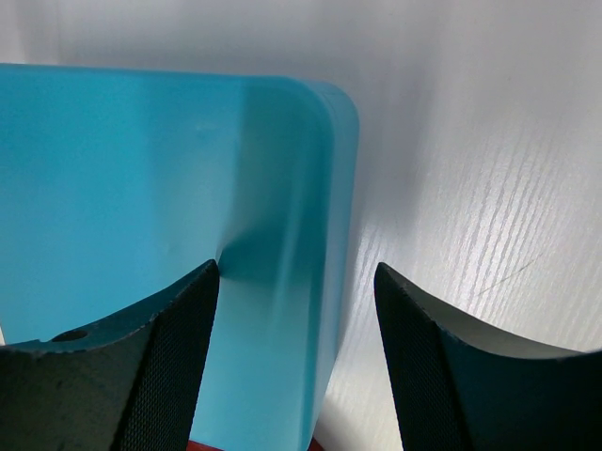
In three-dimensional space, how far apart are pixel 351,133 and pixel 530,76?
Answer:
0.079 m
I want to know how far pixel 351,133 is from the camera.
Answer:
0.163 m
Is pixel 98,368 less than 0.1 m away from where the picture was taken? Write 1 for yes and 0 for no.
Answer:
1
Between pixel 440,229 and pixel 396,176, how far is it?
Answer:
0.035 m
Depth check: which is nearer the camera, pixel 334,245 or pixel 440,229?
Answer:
pixel 334,245
